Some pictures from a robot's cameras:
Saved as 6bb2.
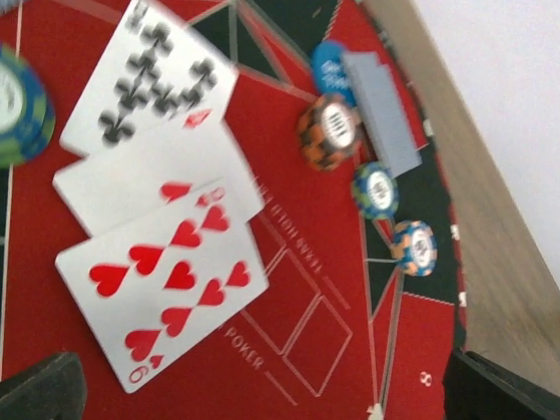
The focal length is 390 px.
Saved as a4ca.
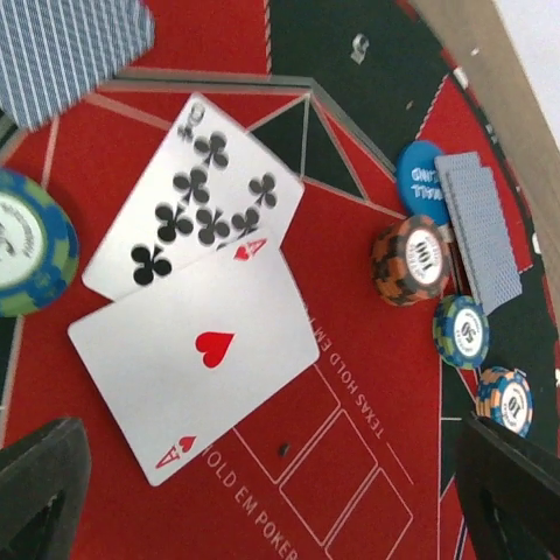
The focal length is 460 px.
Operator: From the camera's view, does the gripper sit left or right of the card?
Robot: right
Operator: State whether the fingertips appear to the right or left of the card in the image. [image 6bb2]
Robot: right
